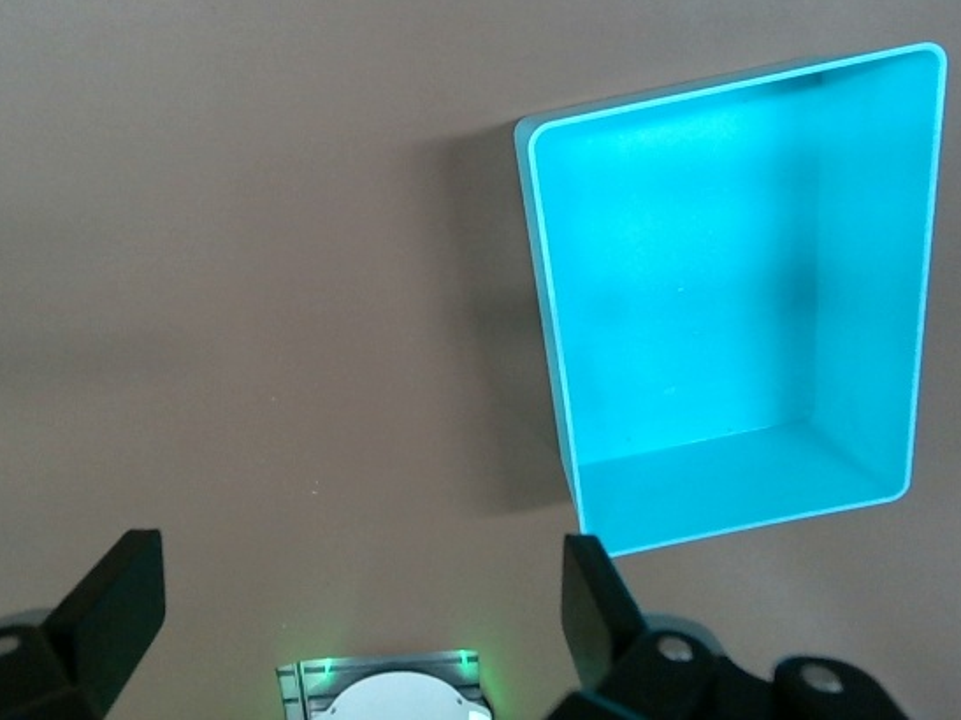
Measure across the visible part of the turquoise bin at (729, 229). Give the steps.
Real size ≈ 25.7 cm
Edge pixels: (545, 335), (927, 273)
Size in pixels = √((927 - 545)² + (335 - 273)²) = 387 px
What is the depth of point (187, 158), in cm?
47.7
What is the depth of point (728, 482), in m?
0.533
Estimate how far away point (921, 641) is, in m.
0.691
